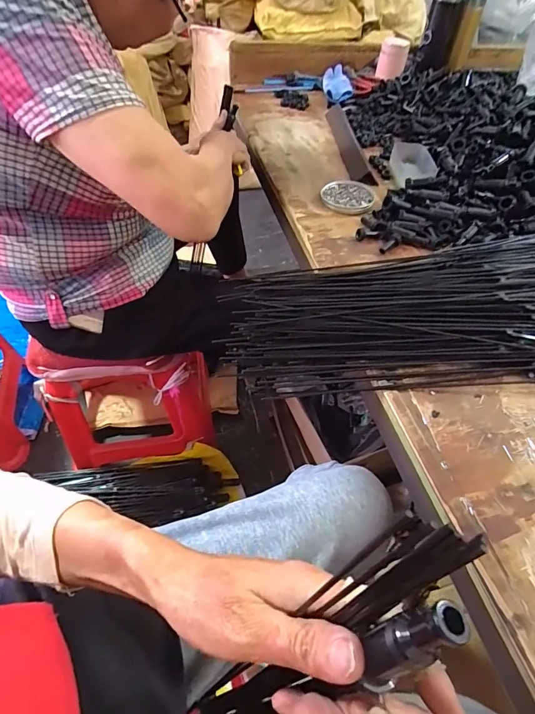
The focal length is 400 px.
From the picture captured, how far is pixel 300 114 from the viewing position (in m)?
0.888

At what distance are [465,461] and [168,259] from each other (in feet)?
1.954

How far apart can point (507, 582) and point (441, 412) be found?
6.20 inches

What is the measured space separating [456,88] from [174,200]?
743 millimetres

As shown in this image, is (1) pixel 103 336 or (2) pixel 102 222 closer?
(2) pixel 102 222

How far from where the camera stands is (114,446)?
1.006 metres

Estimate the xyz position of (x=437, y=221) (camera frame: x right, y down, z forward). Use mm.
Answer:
(259, -208, 608)

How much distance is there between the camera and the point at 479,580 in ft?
1.069

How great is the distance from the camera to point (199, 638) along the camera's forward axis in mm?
199

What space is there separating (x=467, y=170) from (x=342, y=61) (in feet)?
1.773

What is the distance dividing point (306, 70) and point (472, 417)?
949mm

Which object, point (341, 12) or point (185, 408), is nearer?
point (185, 408)

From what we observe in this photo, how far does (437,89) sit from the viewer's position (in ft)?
2.871

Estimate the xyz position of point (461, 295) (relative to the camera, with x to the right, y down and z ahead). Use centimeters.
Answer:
(23.4, -7.4, 48.0)

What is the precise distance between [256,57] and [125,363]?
0.771 meters

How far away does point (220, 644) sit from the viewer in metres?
0.193

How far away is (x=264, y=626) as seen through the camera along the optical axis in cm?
18.9

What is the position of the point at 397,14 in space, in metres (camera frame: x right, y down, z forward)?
(0.539, -1.417, 1.646)

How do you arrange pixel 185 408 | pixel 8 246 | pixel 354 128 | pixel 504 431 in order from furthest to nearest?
pixel 185 408
pixel 354 128
pixel 8 246
pixel 504 431

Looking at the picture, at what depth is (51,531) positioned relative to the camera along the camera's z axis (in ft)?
0.929

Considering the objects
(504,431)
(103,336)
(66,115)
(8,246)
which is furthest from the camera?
(103,336)

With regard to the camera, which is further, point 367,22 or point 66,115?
point 367,22

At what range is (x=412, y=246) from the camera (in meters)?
0.593
